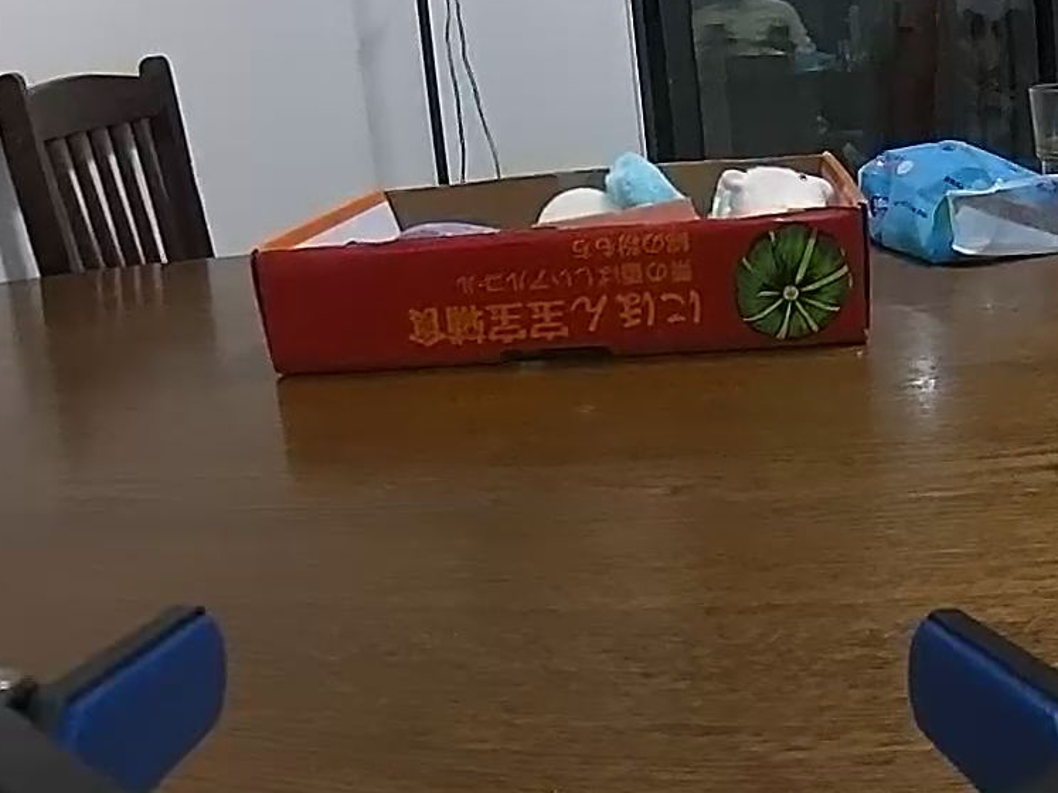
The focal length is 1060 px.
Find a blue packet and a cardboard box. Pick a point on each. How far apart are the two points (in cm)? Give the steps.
Blue packet: at (941, 200), depth ≈ 64.2 cm
Cardboard box: at (351, 296), depth ≈ 53.5 cm
Difference in the image plane ≈ 35.7 cm
Depth difference = 64.2 - 53.5 = 10.7 cm
Total distance = √(difference in the image plane² + depth difference²) = √(35.7² + 10.7²) = 37.3 cm
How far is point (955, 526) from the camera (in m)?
0.319
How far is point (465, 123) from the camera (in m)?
2.117
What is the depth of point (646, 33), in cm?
208.9
